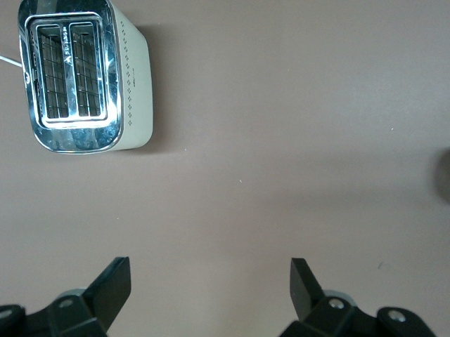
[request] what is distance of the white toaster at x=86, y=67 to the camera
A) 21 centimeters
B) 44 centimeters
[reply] B) 44 centimeters
